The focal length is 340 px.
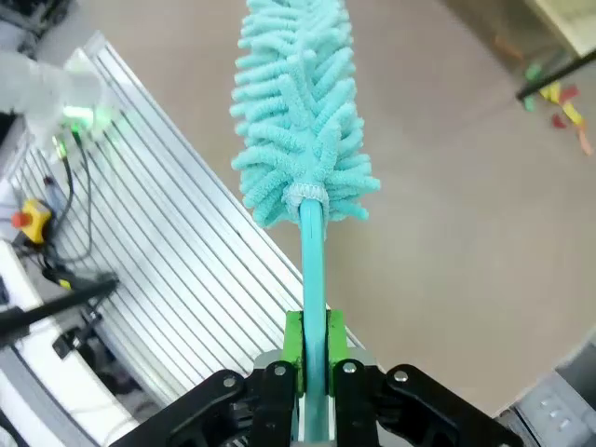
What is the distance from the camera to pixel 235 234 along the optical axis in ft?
1.955

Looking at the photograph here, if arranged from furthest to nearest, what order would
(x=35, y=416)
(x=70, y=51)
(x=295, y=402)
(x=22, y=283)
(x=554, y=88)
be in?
(x=70, y=51)
(x=35, y=416)
(x=22, y=283)
(x=554, y=88)
(x=295, y=402)

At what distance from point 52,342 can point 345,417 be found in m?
0.756

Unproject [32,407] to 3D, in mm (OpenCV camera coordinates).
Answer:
(-694, 461, 594)

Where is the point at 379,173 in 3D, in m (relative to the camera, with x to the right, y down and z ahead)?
(0.106, -0.074, 0.415)

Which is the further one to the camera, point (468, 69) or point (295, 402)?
point (468, 69)

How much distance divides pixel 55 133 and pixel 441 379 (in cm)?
82.3

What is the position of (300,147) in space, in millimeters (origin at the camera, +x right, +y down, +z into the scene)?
(2, -37, 143)

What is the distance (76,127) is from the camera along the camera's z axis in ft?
1.835

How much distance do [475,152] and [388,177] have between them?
0.126 meters

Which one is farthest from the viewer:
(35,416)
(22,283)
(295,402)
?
(35,416)

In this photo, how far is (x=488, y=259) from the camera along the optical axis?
1.338 ft

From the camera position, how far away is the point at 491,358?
1.387 feet

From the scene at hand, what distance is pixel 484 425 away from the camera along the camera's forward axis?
0.074 meters

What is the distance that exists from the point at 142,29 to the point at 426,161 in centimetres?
48.2

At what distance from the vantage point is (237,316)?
0.612 metres

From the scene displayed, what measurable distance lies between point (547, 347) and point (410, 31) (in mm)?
522

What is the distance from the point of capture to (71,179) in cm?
57.9

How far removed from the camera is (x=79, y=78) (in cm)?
53.2

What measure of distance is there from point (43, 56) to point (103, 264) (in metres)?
1.713

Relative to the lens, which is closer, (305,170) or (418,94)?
(305,170)

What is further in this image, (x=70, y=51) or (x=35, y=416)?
(x=70, y=51)

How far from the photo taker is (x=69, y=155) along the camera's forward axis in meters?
0.582
